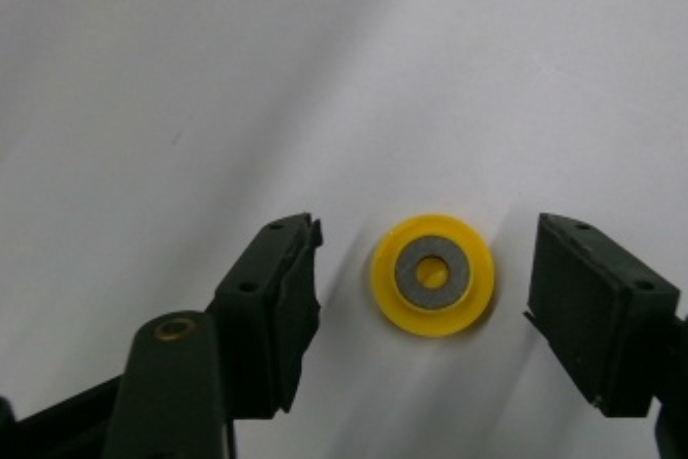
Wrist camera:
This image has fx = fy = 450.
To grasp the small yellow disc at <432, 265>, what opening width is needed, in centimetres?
Close to 3.0 centimetres.
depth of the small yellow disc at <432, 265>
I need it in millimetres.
It's roughly 111 millimetres from the lens.
